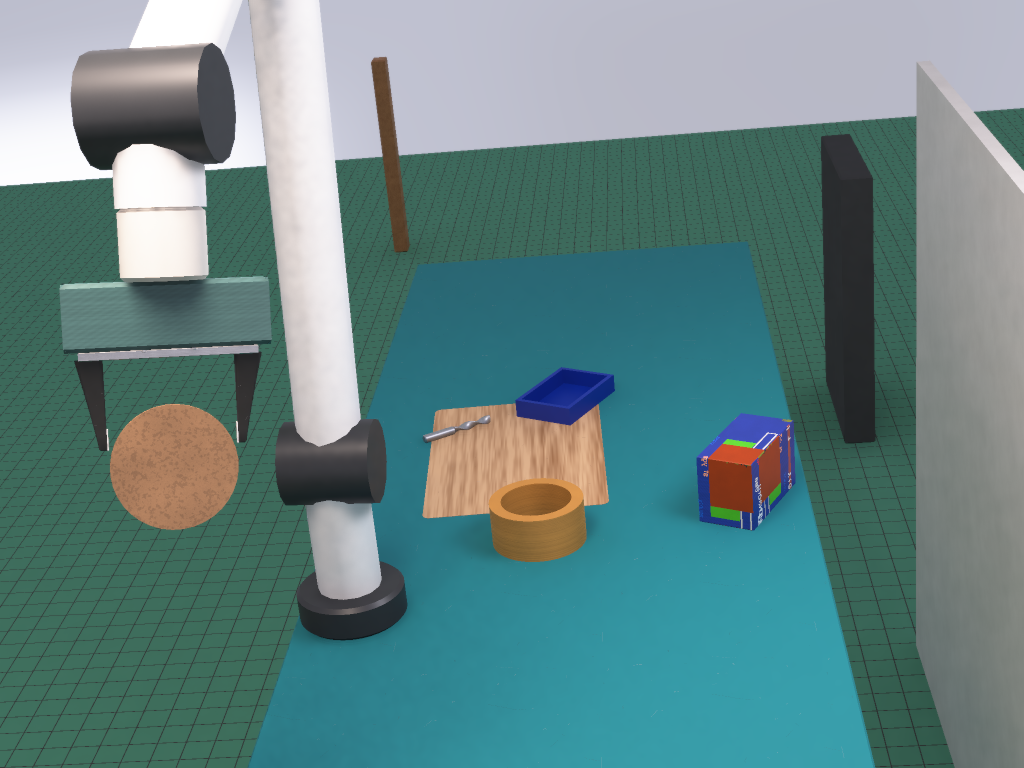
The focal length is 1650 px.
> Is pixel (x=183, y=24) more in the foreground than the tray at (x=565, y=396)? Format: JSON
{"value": true}
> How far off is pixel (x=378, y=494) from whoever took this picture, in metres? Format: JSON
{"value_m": 1.60}
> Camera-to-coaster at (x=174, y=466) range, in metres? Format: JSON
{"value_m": 1.18}
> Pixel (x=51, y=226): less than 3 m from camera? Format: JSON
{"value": false}
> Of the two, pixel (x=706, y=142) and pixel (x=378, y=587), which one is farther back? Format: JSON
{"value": "pixel (x=706, y=142)"}
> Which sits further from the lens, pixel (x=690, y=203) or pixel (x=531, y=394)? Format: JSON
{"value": "pixel (x=690, y=203)"}
